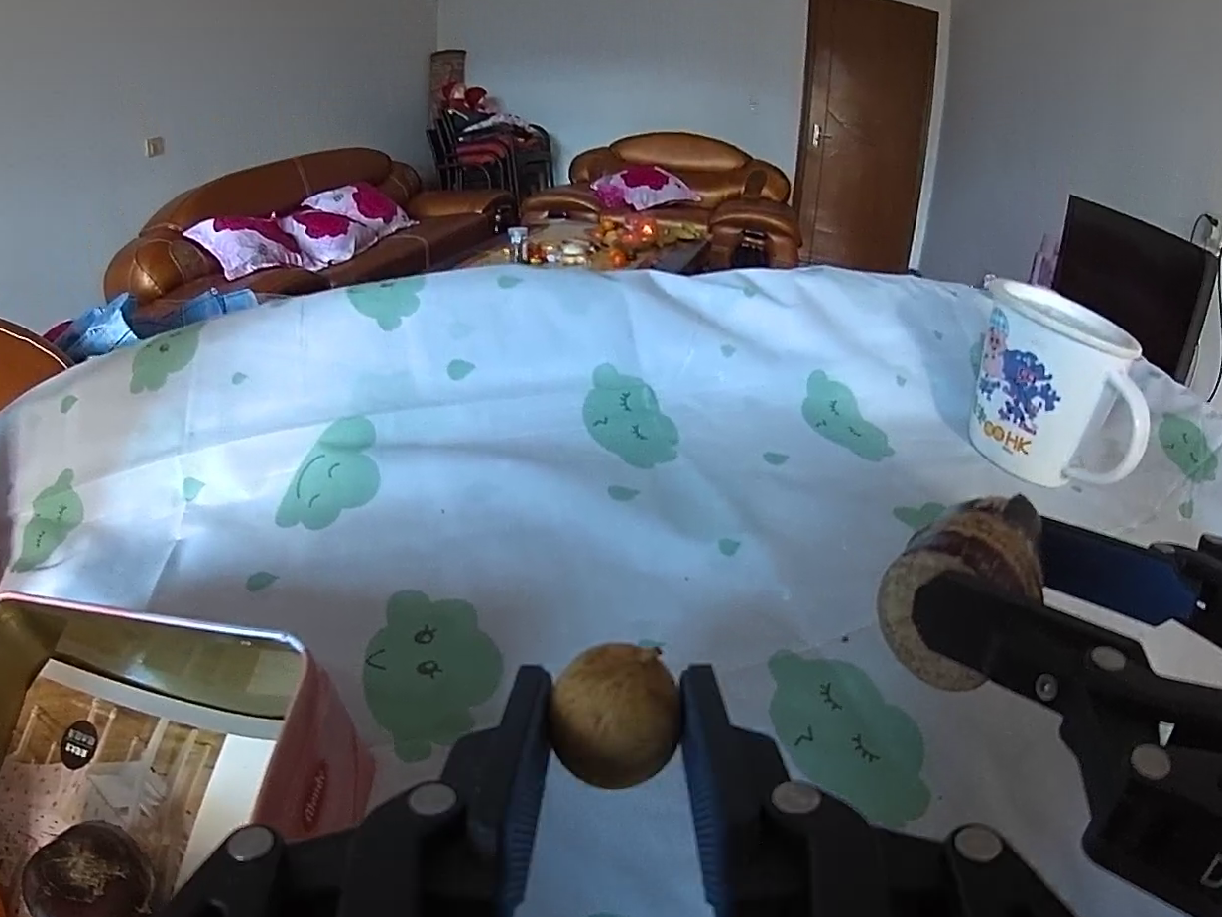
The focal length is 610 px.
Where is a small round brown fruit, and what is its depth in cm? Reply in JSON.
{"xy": [612, 705], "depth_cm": 10.3}
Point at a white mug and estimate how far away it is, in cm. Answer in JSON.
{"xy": [1053, 360], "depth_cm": 24.1}
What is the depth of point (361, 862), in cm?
6.3
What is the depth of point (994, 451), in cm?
29.6
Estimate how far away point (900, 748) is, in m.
0.161
